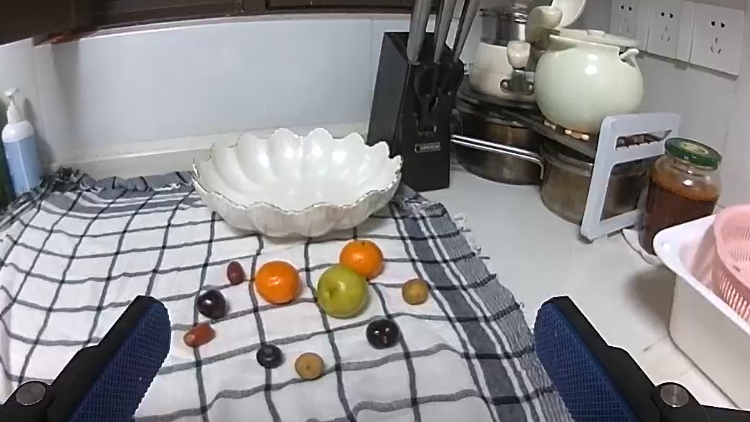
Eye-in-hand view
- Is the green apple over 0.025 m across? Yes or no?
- Yes.
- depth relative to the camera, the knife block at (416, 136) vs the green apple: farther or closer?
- Farther.
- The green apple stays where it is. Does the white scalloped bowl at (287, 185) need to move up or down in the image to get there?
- Down.
